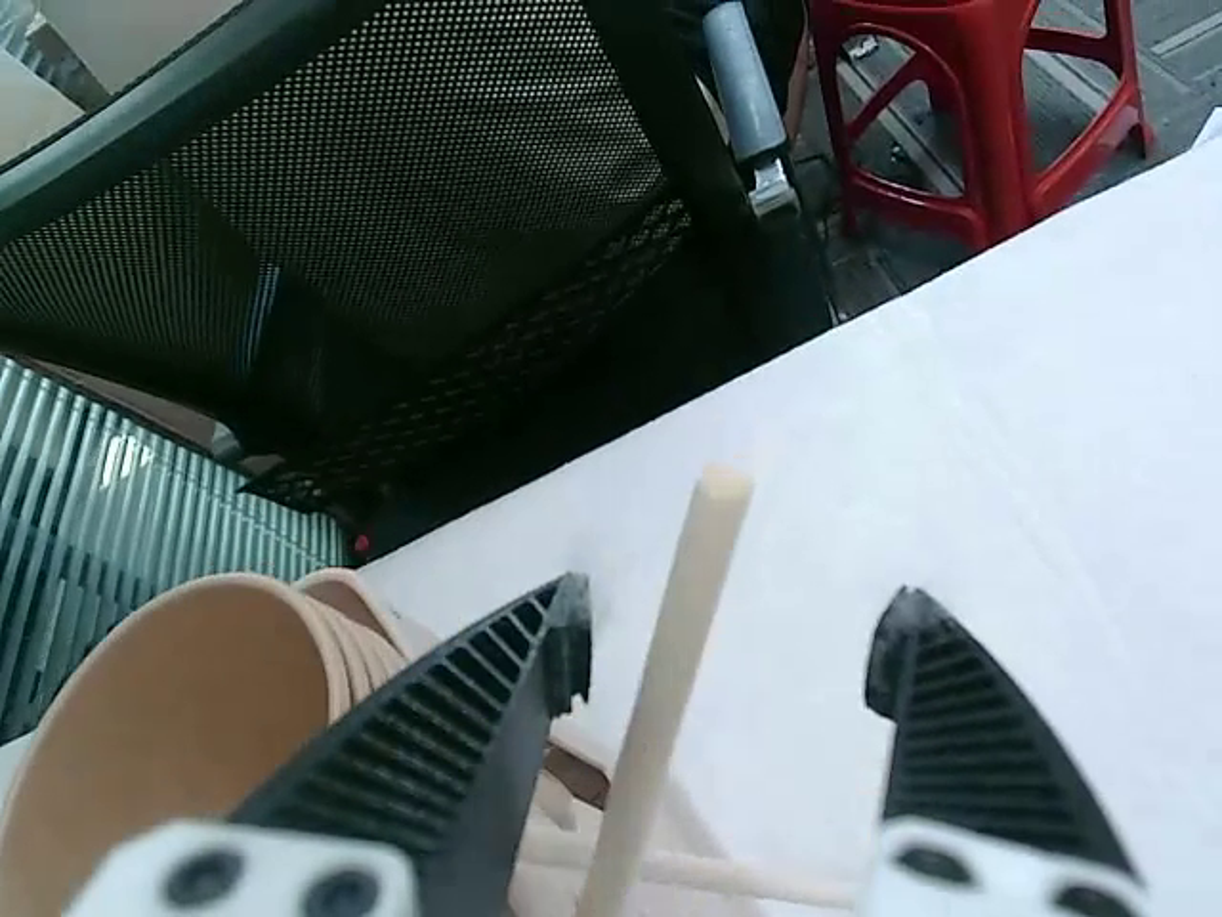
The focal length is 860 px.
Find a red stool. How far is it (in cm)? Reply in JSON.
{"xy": [972, 94], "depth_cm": 79.5}
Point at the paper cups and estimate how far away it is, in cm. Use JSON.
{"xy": [172, 736], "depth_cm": 18.1}
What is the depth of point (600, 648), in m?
0.33
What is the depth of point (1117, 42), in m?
0.92
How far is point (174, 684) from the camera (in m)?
0.18
